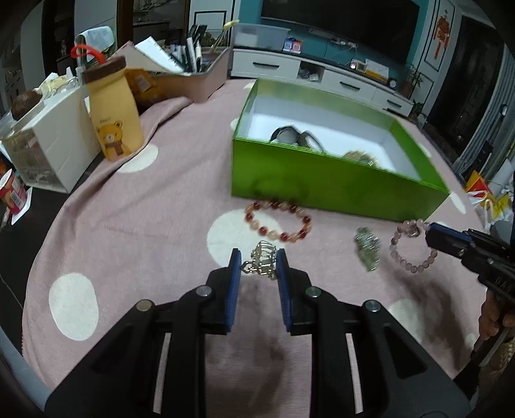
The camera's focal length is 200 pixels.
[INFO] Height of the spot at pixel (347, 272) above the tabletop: 0 millimetres.
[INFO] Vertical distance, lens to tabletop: 163 millimetres.
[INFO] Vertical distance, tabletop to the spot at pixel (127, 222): 0 millimetres.
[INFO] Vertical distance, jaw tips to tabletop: 40 millimetres.
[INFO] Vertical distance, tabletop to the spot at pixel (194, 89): 30 millimetres.
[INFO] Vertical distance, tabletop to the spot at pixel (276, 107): 21 millimetres.
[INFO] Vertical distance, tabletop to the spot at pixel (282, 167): 50 millimetres.
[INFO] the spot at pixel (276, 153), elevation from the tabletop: 64 millimetres.
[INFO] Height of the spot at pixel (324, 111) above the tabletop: 34 millimetres.
